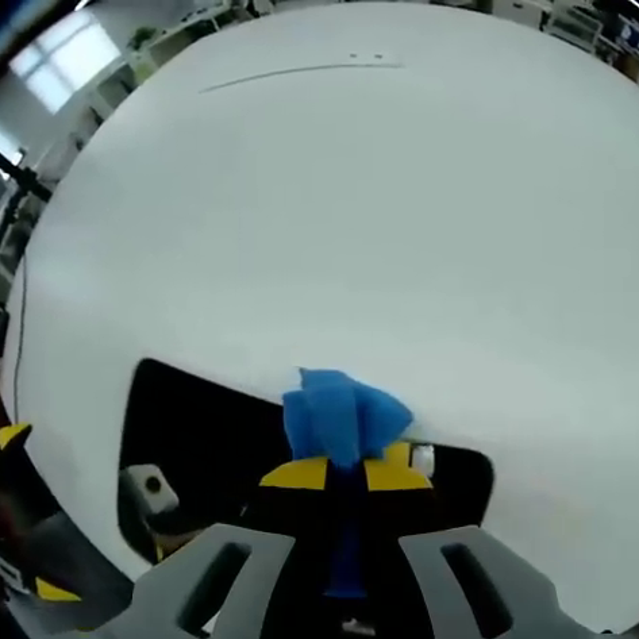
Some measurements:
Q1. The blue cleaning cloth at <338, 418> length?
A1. 0.052 metres, roughly.

